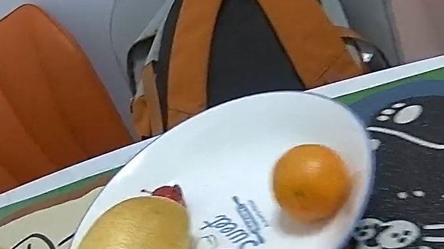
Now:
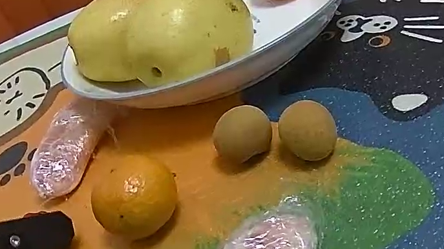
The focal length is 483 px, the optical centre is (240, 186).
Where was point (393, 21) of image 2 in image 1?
[414, 230]
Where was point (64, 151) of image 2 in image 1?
out of view
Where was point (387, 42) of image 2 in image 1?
out of view
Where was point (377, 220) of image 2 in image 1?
out of view
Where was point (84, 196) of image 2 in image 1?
out of view
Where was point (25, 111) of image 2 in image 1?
out of view
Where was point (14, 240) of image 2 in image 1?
out of view
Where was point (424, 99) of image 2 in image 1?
out of view
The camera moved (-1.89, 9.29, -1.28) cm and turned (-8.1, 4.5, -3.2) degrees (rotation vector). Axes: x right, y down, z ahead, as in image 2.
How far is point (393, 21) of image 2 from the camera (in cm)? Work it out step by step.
In image 1: (414, 230)
Lens distortion: too large to triangulate
Depth by eye: about 27.1 cm
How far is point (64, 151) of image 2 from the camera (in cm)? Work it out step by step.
In image 1: out of view, so can't triangulate
Depth by eye: about 27.5 cm
